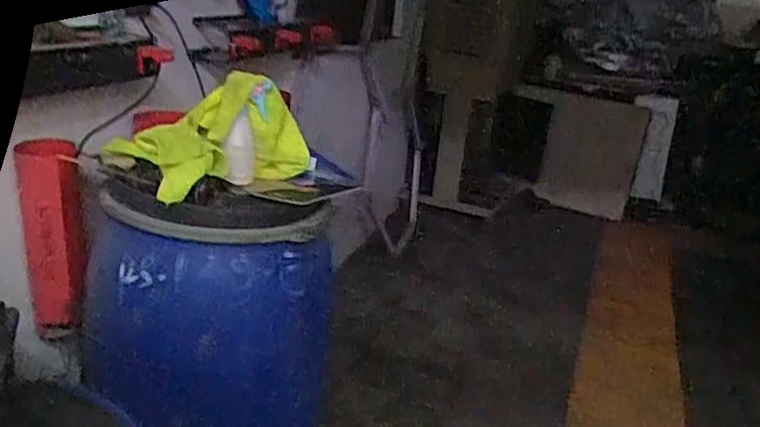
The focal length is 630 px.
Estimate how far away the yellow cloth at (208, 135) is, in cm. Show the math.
Opposite edges: (102, 148), (312, 164)
Actual span ≈ 39.3 cm
Apparent span = √((312 - 102)² + (164 - 148)²) = 211 px
Depth = focal length · actual span / apparent span = 630 · 39.3 / 211 = 117.3 cm
